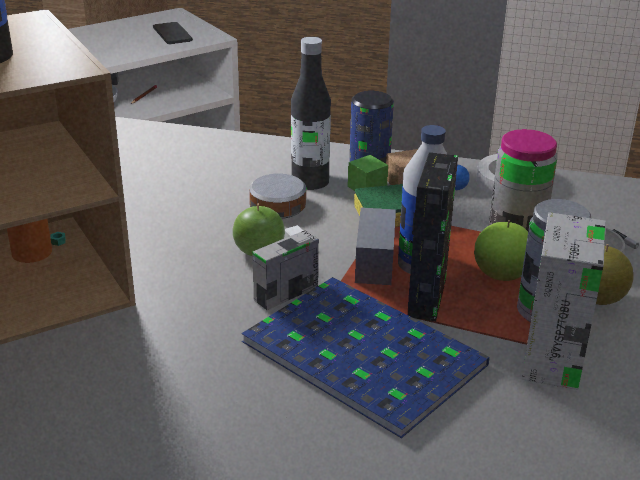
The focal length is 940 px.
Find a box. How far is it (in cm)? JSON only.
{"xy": [285, 269], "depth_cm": 118.5}
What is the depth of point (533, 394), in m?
1.06
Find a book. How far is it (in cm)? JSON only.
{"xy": [366, 354], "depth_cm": 110.2}
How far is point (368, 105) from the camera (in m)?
1.45
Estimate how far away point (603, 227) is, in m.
1.04
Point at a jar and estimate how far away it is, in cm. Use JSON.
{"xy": [522, 175], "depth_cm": 127.8}
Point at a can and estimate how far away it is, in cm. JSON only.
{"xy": [279, 194], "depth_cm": 138.1}
